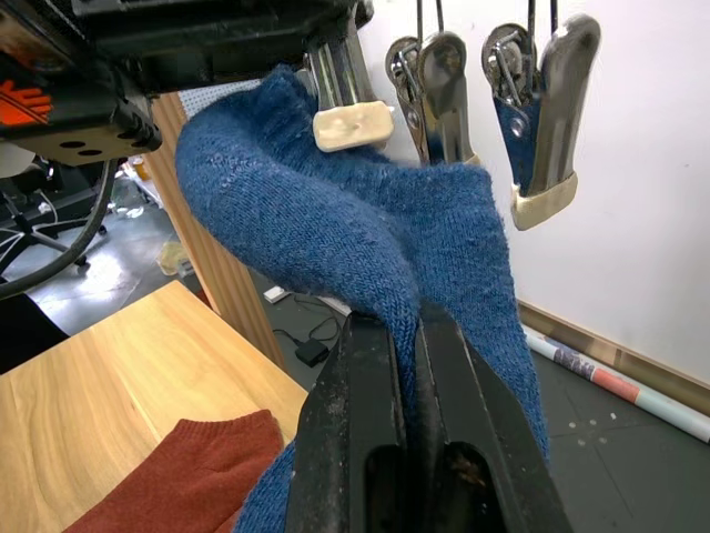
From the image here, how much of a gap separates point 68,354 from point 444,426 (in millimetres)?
515

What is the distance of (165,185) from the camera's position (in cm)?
36.7

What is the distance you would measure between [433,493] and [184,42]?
117 millimetres

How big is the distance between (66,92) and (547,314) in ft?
3.69

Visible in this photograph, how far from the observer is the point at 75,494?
30.6 centimetres

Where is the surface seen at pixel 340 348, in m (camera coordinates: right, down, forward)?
(-0.003, 0.015, 0.075)

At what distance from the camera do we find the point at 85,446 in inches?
13.49

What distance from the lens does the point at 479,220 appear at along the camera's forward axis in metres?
0.12

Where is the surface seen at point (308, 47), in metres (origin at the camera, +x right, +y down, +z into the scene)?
(-0.013, -0.063, 0.126)

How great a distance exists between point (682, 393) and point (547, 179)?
3.264 ft

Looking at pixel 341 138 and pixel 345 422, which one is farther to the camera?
pixel 341 138

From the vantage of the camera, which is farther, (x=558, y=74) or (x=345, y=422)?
(x=558, y=74)

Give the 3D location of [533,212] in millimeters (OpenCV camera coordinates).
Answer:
(61, -17, 148)

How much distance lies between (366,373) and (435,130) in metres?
0.10

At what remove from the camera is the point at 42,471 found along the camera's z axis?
33.2cm

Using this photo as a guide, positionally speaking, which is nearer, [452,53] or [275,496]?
[275,496]

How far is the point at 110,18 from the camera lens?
99mm

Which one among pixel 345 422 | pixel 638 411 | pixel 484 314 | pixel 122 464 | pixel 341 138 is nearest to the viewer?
pixel 345 422

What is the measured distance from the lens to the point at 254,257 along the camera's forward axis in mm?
99

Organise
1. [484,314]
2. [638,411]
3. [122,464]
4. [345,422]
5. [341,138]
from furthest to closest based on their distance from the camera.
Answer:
[638,411]
[122,464]
[341,138]
[484,314]
[345,422]

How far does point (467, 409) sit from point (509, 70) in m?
0.10

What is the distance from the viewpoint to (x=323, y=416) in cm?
6.4

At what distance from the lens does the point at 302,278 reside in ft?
0.30
